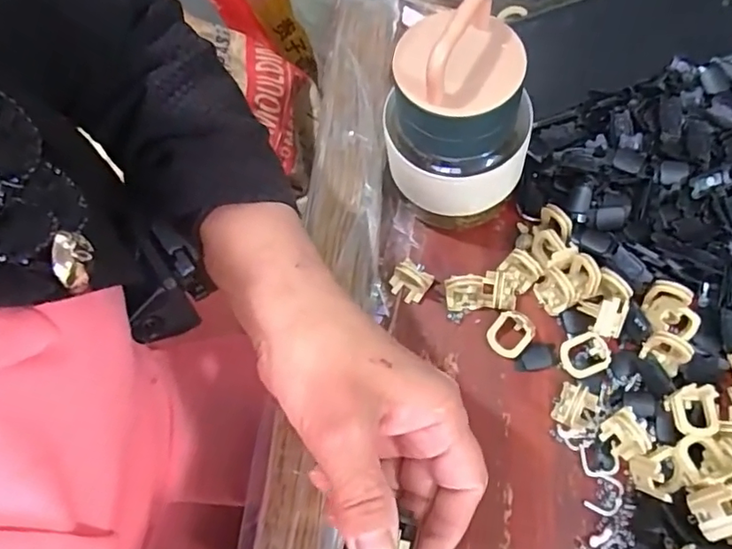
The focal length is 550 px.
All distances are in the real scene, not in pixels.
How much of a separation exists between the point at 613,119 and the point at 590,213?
0.060 meters

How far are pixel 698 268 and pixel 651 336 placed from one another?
46mm

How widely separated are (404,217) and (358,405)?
0.559 feet

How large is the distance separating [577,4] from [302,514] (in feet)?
1.142

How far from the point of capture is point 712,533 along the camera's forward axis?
0.782ft

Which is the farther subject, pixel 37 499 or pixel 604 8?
pixel 604 8

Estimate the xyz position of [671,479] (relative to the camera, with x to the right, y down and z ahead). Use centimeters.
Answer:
(15.1, 10.1, 26.1)

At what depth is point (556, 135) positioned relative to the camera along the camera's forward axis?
12.85 inches

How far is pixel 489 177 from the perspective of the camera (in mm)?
272

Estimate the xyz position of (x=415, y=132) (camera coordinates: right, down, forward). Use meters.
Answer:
(0.025, -0.069, 0.264)

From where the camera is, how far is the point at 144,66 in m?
0.257

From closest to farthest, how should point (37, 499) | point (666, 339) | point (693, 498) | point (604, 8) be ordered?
point (37, 499) < point (693, 498) < point (666, 339) < point (604, 8)

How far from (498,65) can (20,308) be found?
20.0cm

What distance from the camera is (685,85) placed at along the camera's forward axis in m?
0.302

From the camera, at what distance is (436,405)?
0.204 metres

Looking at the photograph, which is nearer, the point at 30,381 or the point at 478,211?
the point at 30,381

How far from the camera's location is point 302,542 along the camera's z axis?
0.893 ft

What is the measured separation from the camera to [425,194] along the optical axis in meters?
0.294

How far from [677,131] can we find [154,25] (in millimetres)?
279

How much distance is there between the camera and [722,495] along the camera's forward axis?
0.779 ft

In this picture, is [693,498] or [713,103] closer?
[693,498]

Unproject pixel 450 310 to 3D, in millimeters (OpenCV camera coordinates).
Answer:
(50, 20, 314)

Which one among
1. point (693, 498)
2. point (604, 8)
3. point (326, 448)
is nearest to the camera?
point (326, 448)
